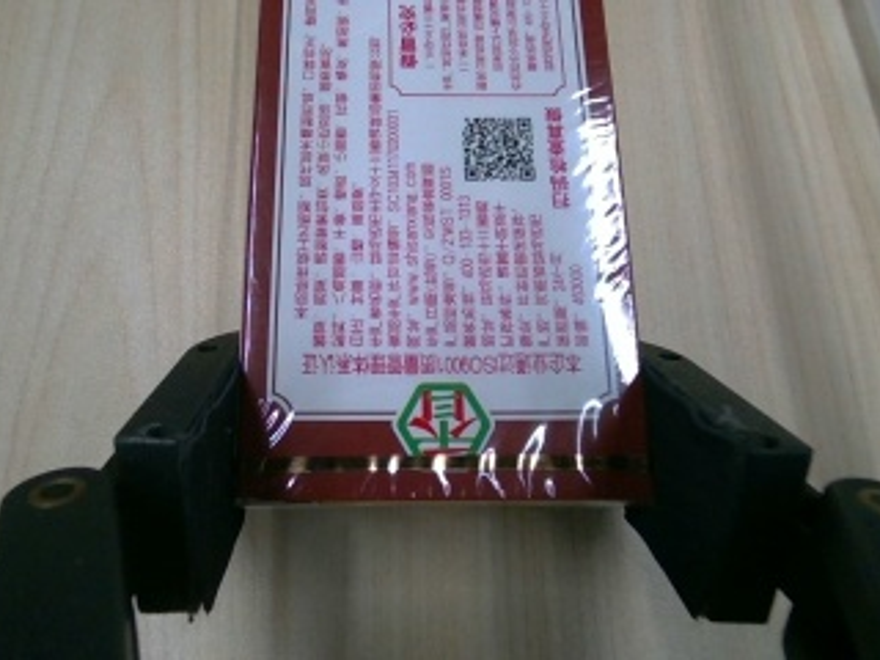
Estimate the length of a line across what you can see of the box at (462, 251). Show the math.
Actual size ≈ 5.1 cm
Endpoints: (248, 251), (628, 251)
Size in the image = 628 - 248 = 380 px
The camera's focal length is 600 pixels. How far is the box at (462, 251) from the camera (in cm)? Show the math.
Distance from the camera = focal length × actual size / size in the image = 600 × 5.1 / 380 = 8.1 cm
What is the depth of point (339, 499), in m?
0.075
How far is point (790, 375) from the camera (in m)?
0.109
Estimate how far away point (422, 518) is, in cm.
10.2
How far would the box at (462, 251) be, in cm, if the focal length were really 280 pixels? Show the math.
Distance from the camera = focal length × actual size / size in the image = 280 × 5.1 / 380 = 3.8 cm
